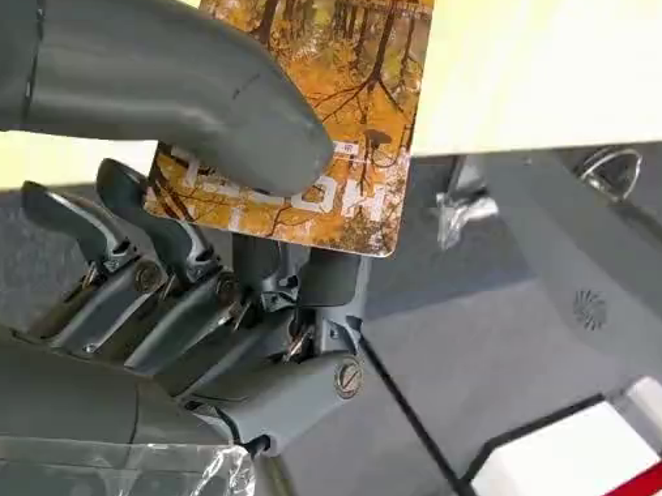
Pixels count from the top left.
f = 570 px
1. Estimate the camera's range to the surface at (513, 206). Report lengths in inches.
Approx. 57.3 in
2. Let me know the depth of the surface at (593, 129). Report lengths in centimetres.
Approx. 44.8 cm
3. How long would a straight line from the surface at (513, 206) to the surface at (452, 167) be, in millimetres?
Approx. 232 mm
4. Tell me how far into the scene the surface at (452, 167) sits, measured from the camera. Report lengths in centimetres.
Approx. 160.9 cm
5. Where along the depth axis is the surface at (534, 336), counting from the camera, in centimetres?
Approx. 258.7 cm
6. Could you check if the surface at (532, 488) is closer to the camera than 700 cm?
Yes
